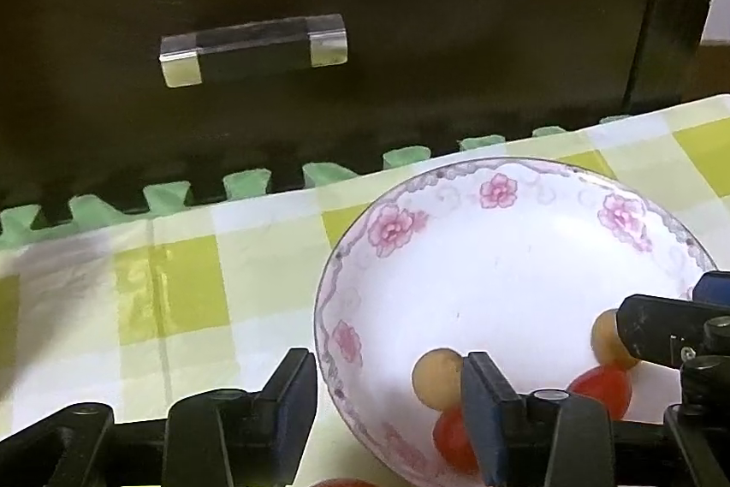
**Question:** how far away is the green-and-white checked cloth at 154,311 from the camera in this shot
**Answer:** 29.2 centimeters

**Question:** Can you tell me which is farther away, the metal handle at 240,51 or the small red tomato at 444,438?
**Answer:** the metal handle

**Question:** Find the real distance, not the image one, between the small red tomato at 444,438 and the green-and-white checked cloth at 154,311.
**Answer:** 15.5 centimeters

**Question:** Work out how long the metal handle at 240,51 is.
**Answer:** 9.0 centimeters

